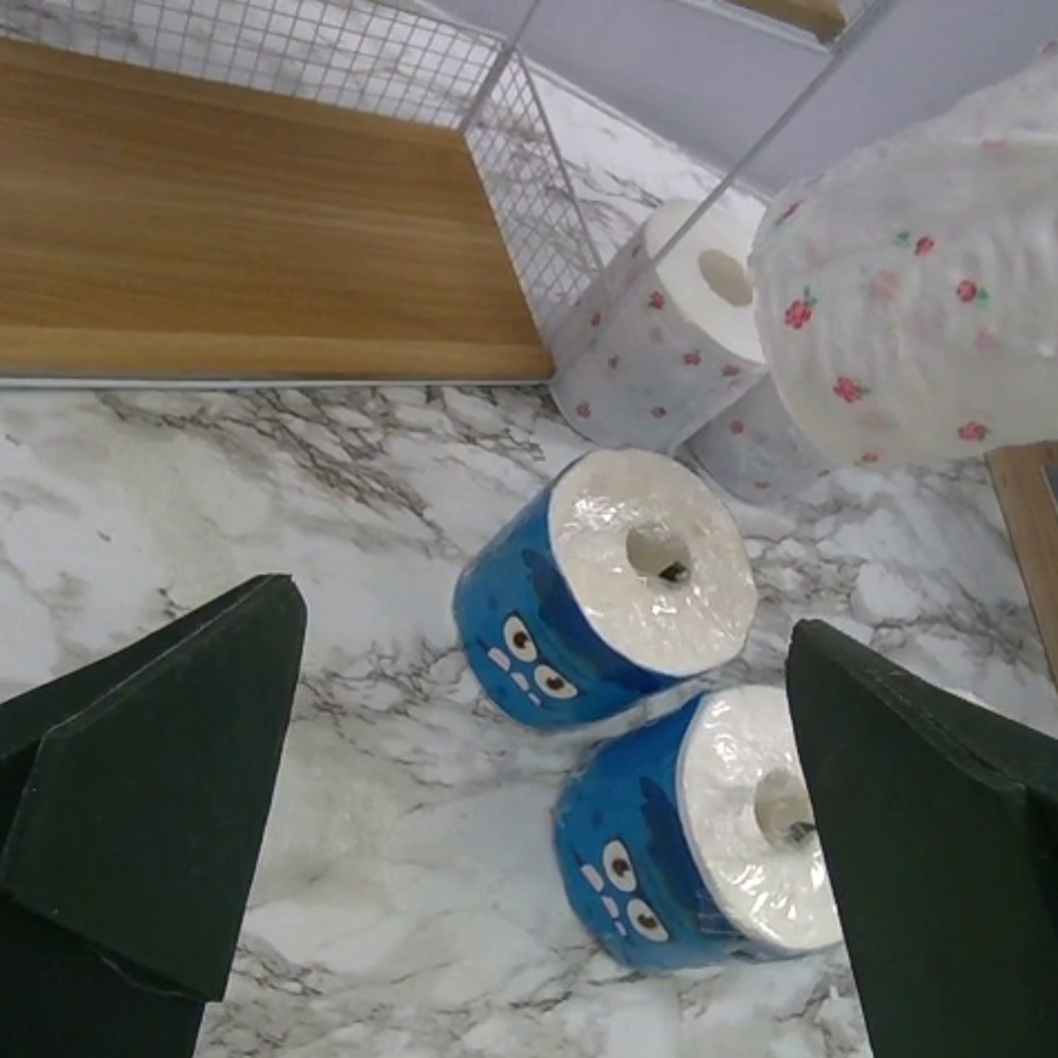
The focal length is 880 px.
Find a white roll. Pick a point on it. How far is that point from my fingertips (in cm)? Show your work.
Where the fingertips would meet: at (534, 644), depth ≈ 14.9 cm
White roll: at (994, 279), depth ≈ 23.7 cm
Forward = object depth − fingertip depth = 23.7 − 14.9 = 8.8 cm
Right of the fingertips ≈ 12.2 cm
Down from the fingertips ≈ -8.8 cm
Straight-line distance = √(forward² + right² + down²) = √(8.8² + 12.2² + (-8.8)²) = 17.4 cm
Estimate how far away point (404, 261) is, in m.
0.50
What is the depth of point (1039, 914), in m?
0.07
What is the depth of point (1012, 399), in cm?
25.7
